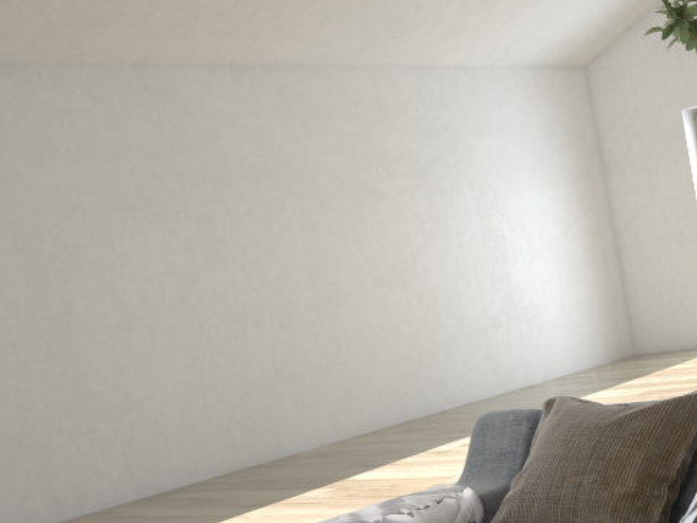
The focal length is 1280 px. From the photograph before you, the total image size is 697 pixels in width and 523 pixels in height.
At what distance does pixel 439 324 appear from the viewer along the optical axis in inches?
404

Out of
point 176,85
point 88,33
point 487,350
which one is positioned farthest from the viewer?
point 487,350

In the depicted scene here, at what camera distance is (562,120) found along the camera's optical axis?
11.6 metres

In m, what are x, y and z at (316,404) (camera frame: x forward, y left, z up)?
(9.38, 0.23, -1.03)

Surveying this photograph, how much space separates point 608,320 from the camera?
1167 centimetres

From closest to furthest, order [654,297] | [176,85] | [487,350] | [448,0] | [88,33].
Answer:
[88,33] → [176,85] → [448,0] → [487,350] → [654,297]

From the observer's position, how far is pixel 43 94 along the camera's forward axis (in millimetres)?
8381

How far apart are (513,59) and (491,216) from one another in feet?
4.69

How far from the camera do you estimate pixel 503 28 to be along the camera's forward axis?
10.5 metres

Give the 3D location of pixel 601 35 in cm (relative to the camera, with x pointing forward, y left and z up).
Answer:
(1141, -226, 205)

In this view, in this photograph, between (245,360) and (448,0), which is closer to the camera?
(245,360)

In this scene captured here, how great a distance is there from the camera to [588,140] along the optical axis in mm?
11824

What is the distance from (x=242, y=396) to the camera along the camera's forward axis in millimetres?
8986

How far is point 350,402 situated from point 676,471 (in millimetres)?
7141

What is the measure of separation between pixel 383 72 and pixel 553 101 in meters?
2.05

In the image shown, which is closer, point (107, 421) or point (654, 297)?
point (107, 421)

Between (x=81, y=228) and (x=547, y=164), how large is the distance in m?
4.59

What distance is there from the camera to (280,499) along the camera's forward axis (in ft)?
23.5

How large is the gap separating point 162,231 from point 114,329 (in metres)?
0.75

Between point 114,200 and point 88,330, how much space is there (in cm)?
86

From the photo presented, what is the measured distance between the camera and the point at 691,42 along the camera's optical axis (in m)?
2.84

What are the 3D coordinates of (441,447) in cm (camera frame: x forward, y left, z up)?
(799, -58, -116)

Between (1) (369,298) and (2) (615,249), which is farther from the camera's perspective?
(2) (615,249)
